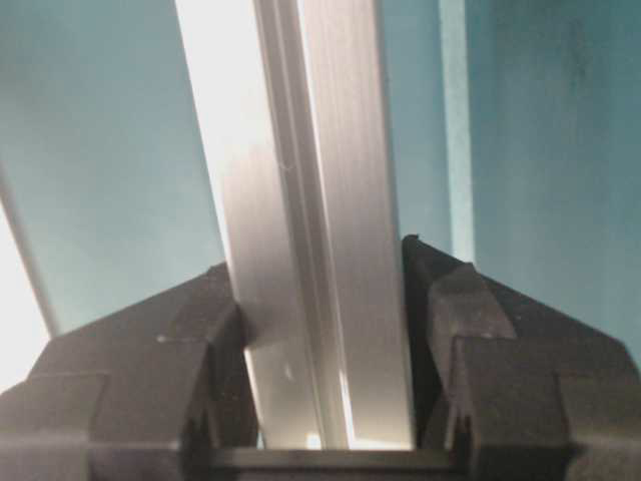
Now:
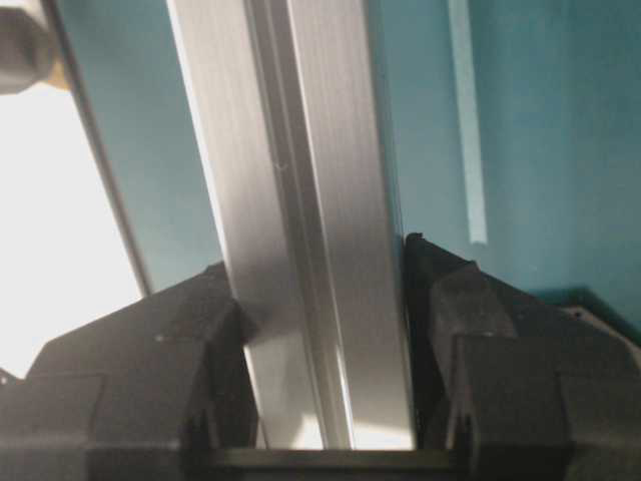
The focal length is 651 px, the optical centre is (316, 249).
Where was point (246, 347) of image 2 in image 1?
moved
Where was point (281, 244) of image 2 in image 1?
moved
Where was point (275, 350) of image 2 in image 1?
moved
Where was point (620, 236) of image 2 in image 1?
out of view
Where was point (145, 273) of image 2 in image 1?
hidden
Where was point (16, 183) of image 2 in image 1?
out of view
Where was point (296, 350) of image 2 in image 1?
moved
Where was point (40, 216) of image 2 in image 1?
out of view
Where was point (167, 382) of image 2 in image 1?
on the gripper
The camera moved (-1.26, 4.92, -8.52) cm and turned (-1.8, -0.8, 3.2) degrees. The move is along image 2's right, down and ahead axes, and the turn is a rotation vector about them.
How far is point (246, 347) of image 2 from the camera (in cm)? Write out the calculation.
Same point in image 1: it moved, so can't triangulate
Depth by eye: about 11.8 cm
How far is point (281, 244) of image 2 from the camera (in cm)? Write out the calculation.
Same point in image 1: it moved, so can't triangulate
Depth by eye: about 11.0 cm
